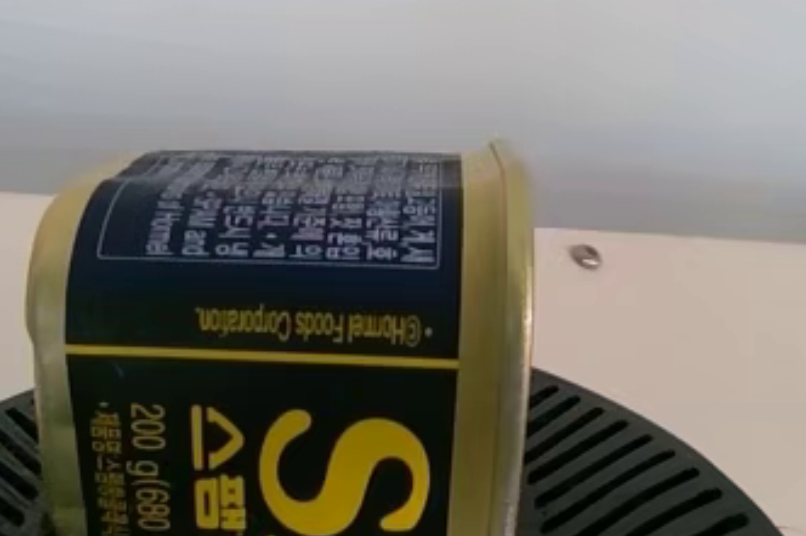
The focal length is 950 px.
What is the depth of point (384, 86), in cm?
36.5
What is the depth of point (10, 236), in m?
0.295
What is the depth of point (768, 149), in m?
0.467
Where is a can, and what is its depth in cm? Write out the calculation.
Location: (280, 335)
Opposite edges: (57, 527), (513, 527)
Size in pixels = 513 − 57 = 456 px
True size ≈ 4.6 cm
Distance from the camera = focal length × true size / size in pixels = 950 × 4.6 / 456 = 9.6 cm
